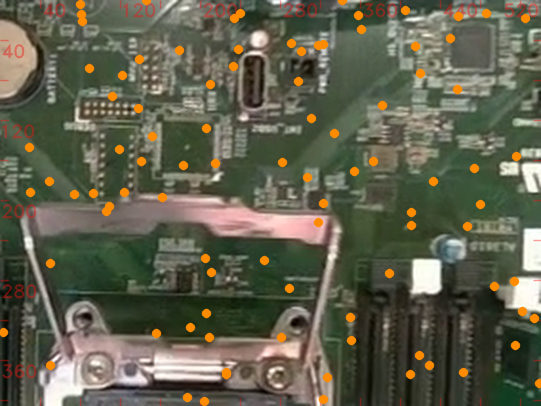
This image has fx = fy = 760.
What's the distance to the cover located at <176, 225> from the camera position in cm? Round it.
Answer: around 20 cm
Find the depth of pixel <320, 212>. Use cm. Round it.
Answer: around 20 cm
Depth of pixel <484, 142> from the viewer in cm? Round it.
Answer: around 20 cm
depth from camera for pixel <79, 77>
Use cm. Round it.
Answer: around 20 cm
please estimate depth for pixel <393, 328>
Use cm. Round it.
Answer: around 20 cm
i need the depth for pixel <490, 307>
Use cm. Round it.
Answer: around 19 cm
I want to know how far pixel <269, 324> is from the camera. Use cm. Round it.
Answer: around 20 cm
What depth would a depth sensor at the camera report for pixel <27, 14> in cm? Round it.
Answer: around 20 cm
